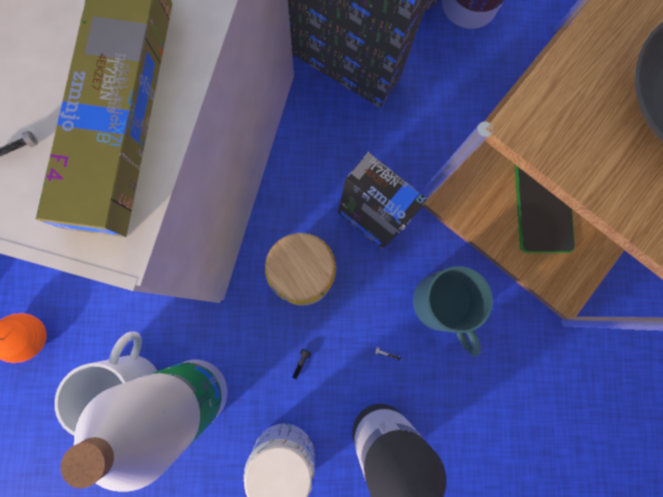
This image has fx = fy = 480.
| the bottle @ (143, 427) distance to camera (mm) | 380 |
| measured depth of the jar @ (300, 268) (mm) | 530 |
| estimated depth of the bolt @ (20, 143) (mm) | 344 |
| point (191, 471) depth value (mm) | 623 |
| camera-to-point (370, 147) distance (mm) | 695 |
| estimated depth of point (108, 38) (mm) | 329 |
